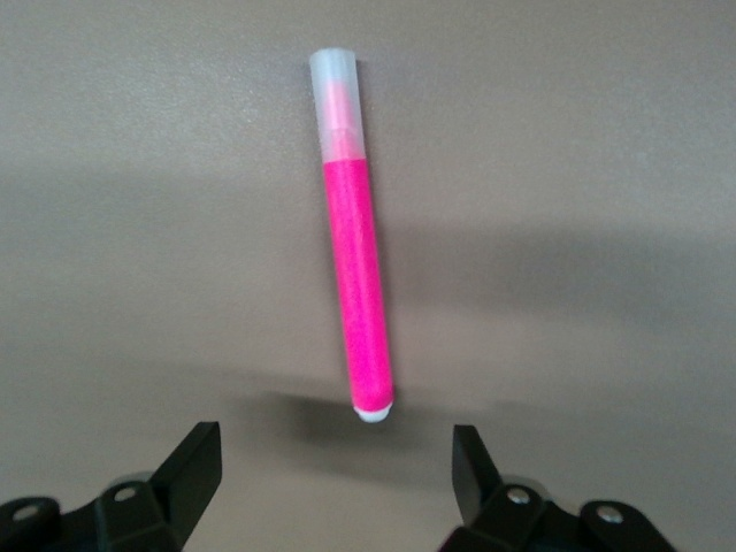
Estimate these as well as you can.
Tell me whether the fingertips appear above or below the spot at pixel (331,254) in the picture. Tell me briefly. The fingertips appear below the spot at pixel (331,254) in the picture.
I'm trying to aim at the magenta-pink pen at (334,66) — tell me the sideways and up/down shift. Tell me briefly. 0.001 m left and 0.130 m up, roughly.
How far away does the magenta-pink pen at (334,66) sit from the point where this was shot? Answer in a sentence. The depth is 0.143 m.
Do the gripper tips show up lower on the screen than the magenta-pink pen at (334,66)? Yes.
